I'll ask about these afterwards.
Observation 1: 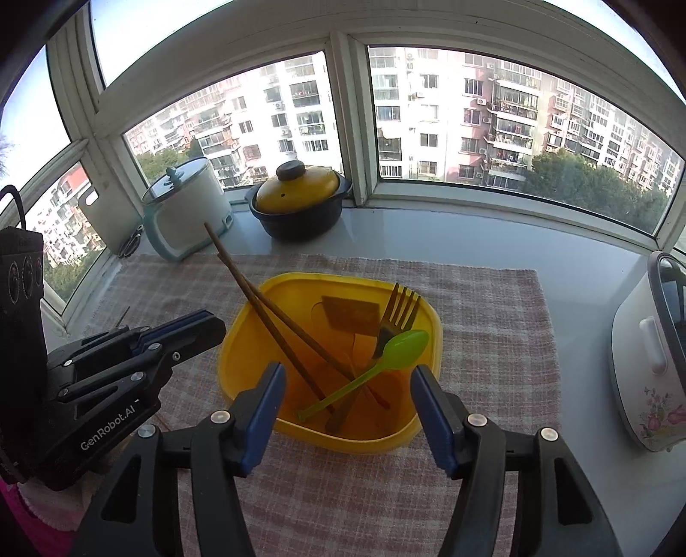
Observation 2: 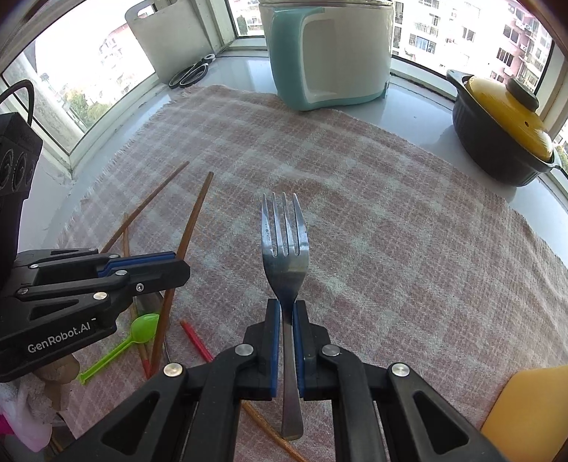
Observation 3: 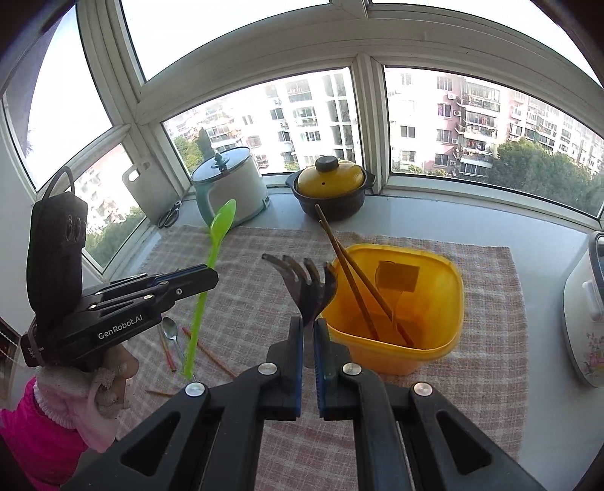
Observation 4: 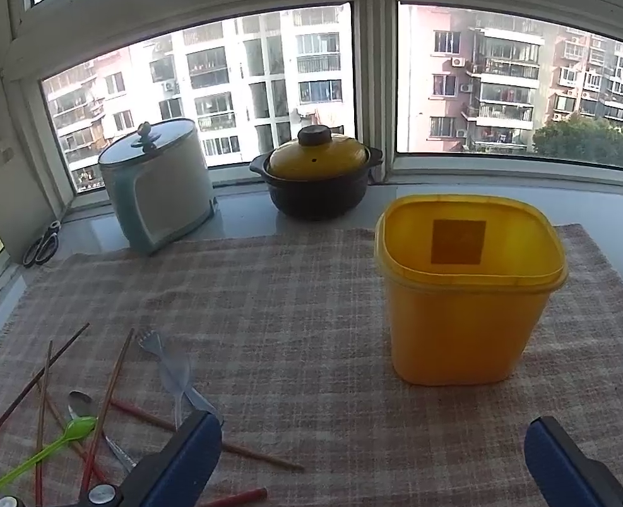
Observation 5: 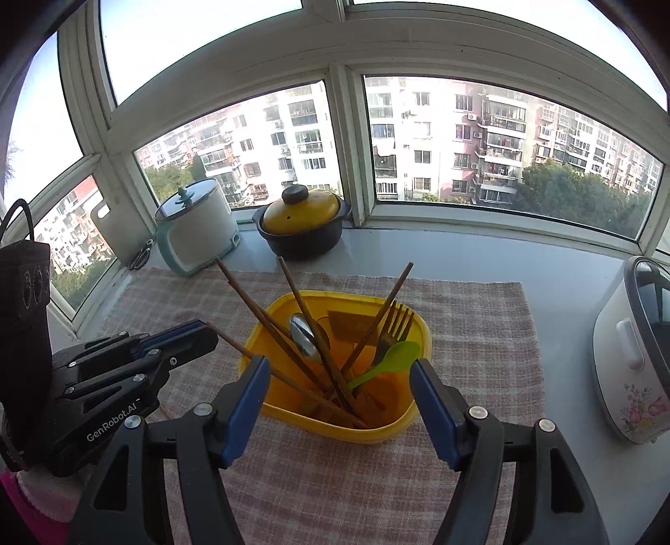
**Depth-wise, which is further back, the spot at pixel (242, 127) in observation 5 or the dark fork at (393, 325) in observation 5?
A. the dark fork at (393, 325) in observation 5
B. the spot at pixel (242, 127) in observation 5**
B.

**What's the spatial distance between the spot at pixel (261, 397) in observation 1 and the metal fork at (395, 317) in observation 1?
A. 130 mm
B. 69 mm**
A.

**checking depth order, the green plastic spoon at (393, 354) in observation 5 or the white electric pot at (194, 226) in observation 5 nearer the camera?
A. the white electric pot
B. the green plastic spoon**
B.

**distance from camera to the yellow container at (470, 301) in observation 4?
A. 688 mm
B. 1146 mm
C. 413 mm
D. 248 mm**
D.

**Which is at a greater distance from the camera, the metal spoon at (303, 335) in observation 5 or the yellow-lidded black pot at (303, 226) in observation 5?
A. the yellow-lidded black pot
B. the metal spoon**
A.

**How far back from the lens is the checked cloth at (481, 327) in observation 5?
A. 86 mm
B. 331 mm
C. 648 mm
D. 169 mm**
B.

